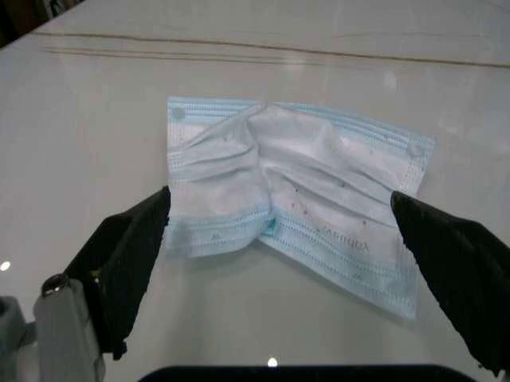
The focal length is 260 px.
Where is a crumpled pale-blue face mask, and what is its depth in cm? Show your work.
Position in the image: (296, 198)
Edges: (280, 252), (318, 108)
Span in pixels = sqrt((318 - 280)^2 + (252 - 108)^2) = 149 px
Physical span ≈ 8.1 cm
Depth = focal length * physical span / span in pixels = 260 * 8.1 / 149 = 14.1 cm
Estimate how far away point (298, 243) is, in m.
0.13
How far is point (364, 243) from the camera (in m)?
0.13
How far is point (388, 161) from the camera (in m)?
0.15
